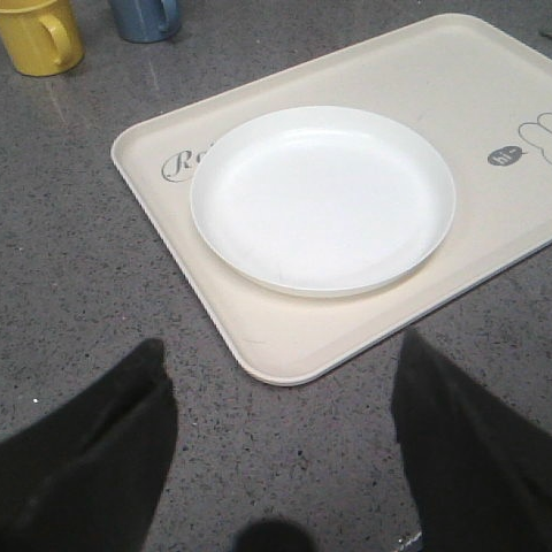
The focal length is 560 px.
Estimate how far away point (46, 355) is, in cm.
33.3
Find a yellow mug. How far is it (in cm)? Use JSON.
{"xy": [39, 31], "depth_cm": 49.0}
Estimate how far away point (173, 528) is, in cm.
27.0
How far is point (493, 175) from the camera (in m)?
0.417
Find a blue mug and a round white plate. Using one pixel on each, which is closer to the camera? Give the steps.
Blue mug: at (142, 20), depth ≈ 53.9 cm
Round white plate: at (323, 201), depth ≈ 40.4 cm
Depths: 40.4 < 53.9
Closer: round white plate
